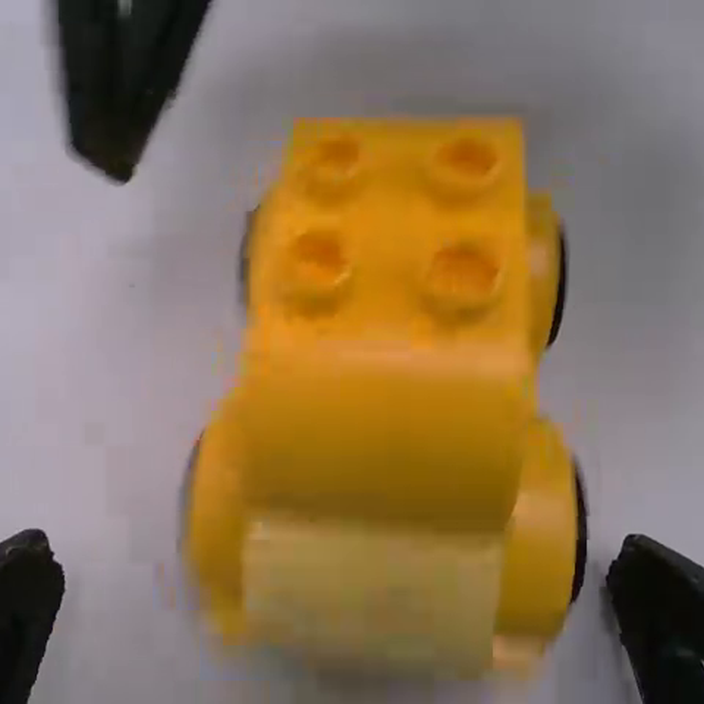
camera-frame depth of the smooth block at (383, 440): 0.07 metres
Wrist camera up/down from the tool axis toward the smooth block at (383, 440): up
